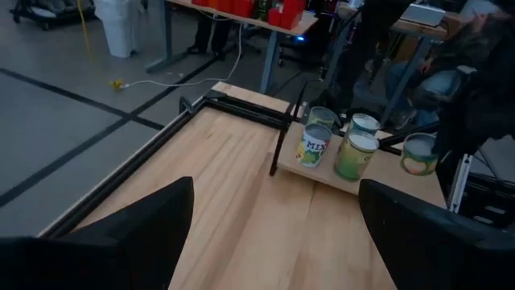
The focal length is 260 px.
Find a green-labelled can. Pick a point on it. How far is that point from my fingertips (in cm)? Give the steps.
Where the fingertips would meet: pixel (283, 193), depth ≈ 11.0 cm
Green-labelled can: pixel (360, 145), depth ≈ 55.9 cm
Forward = object depth − fingertip depth = 55.9 − 11.0 = 44.9 cm
Right of the fingertips ≈ 20.7 cm
Down from the fingertips ≈ -2.3 cm
Straight-line distance = √(forward² + right² + down²) = √(44.9² + 20.7² + (-2.3)²) = 49.5 cm
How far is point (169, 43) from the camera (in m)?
2.99
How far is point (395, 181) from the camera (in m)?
0.64
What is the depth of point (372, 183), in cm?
10.0
